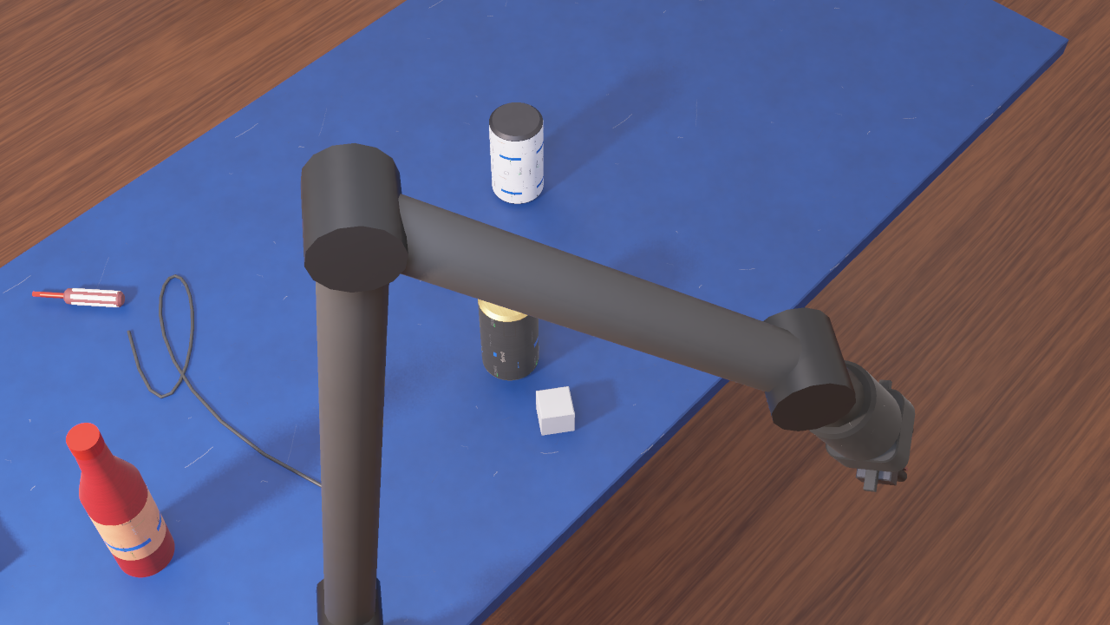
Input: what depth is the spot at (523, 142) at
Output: 1.57 m
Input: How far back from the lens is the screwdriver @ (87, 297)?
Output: 1.55 m
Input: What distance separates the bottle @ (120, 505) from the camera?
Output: 1.24 m
